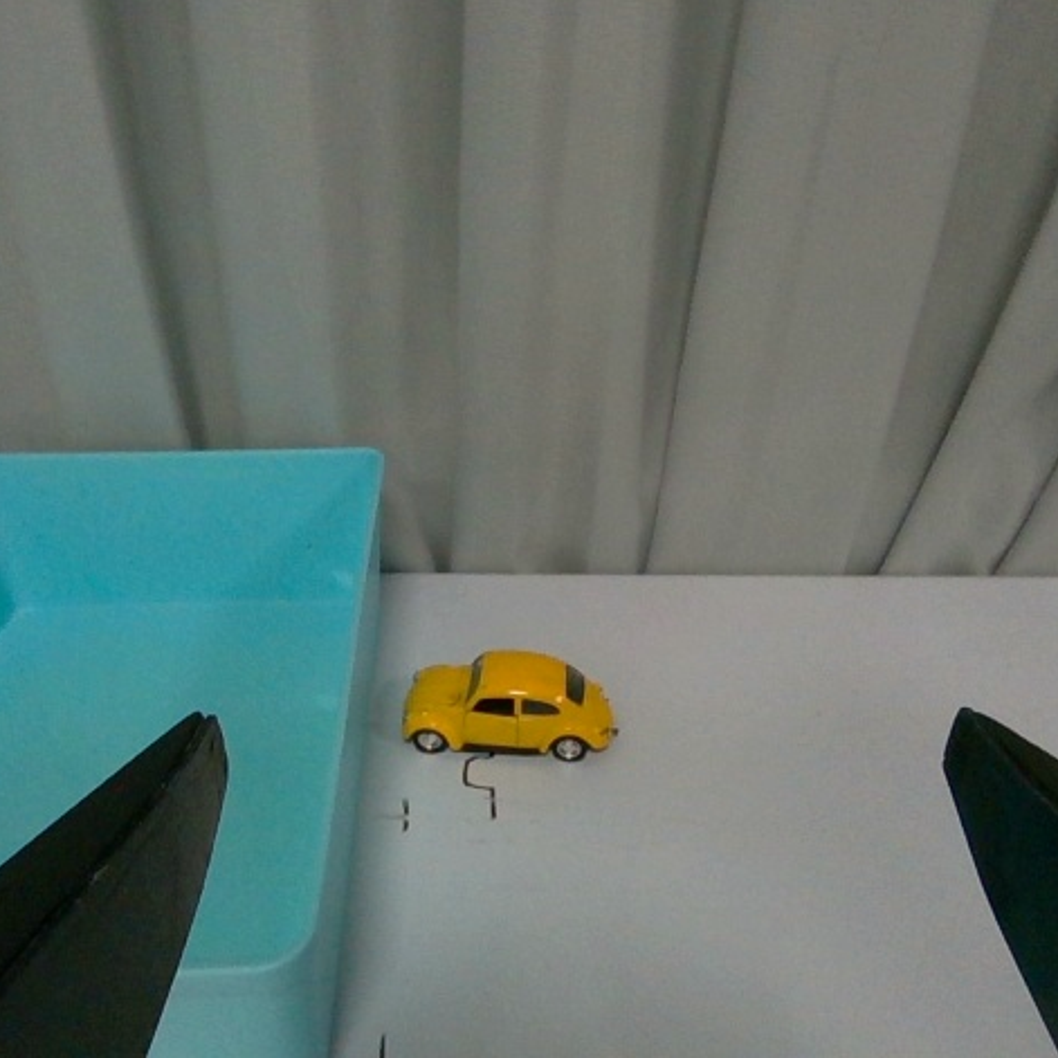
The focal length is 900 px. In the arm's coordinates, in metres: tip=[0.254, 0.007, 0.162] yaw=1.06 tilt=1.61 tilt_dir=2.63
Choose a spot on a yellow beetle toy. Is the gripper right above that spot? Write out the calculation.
Yellow beetle toy: at (508, 708)
Where the gripper would land: below the picture
Error right in the picture ~ 0.005 m
Error up in the picture ~ 0.268 m
Picture right, in the arm's axes = (cos(yaw), sin(yaw)) = (cos(1.06), sin(1.06)) = (0.489, 0.872)
Picture up, in the arm's axes = (-sin(yaw), cos(yaw)) = (-0.872, 0.489)
Move = error right * picture right + error up * picture up = 0.005 * (0.489, 0.872) + 0.268 * (-0.872, 0.489) = (-0.231, 0.135) m
Goal = tip + move = (0.254, 0.007) + (-0.231, 0.135) = (0.023, 0.142) m
Distance to move = sqrt((-0.231)**2 + 0.135**2) = 0.268 m
Lined up (within 0.02 m)? 0.268 >= 0.02, so no
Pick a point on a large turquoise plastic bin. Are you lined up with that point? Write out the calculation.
Large turquoise plastic bin: at (178, 459)
Where the gripper would land: below the picture
Error right in the picture ~ -0.180 m
Error up in the picture ~ 0.384 m
Picture right, in the arm's axes = (cos(yaw), sin(yaw)) = (cos(1.06), sin(1.06)) = (0.489, 0.872)
Picture up, in the arm's axes = (-sin(yaw), cos(yaw)) = (-0.872, 0.489)
Move = error right * picture right + error up * picture up = -0.180 * (0.489, 0.872) + 0.384 * (-0.872, 0.489) = (-0.423, 0.031) m
Goal = tip + move = (0.254, 0.007) + (-0.423, 0.031) = (-0.169, 0.038) m
Distance to move = sqrt((-0.423)**2 + 0.031**2) = 0.424 m
Lined up (within 0.02 m)? 0.424 >= 0.02, so no
